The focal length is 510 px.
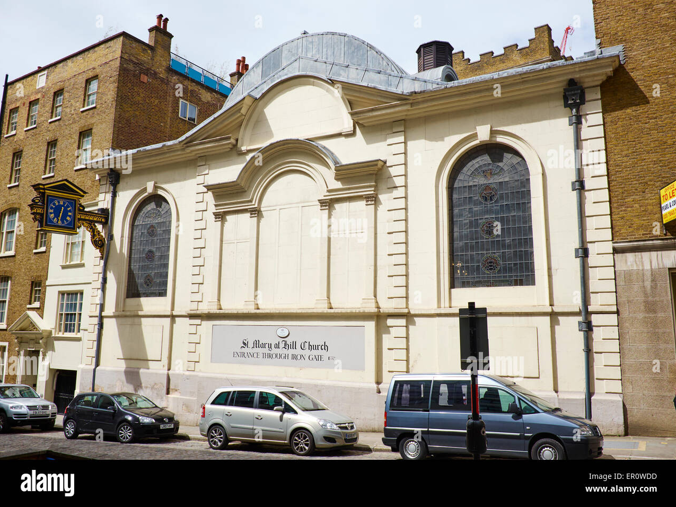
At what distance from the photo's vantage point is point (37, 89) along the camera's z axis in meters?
29.9

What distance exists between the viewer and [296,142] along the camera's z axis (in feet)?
62.2

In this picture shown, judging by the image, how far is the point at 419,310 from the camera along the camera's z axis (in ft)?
53.7

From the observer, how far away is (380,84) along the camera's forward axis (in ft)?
63.5

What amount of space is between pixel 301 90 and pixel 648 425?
15565 millimetres

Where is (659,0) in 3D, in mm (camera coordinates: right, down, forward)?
(9544, -7521, 15259)

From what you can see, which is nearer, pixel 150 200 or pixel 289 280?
pixel 289 280

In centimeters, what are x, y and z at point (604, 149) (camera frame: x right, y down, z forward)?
(768, -299, 1480)

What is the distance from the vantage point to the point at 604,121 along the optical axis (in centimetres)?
1506

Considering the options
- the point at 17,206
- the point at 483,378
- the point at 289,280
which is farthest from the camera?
the point at 17,206

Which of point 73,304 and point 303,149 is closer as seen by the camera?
point 303,149

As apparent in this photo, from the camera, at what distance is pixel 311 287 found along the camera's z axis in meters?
18.2

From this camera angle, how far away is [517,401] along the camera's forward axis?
11.3 metres

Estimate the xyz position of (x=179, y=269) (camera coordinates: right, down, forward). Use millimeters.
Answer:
(-6591, 672, 21385)

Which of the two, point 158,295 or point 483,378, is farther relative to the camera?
point 158,295

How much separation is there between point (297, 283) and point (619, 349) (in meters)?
10.3

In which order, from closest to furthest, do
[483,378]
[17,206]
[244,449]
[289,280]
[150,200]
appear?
[483,378] → [244,449] → [289,280] → [150,200] → [17,206]

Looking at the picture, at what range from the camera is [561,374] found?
1432 cm

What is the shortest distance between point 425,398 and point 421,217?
6.55 metres

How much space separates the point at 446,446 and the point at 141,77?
24384 millimetres

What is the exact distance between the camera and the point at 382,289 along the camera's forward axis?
55.9ft

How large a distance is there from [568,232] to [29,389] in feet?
66.9

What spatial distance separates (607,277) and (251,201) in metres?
12.4
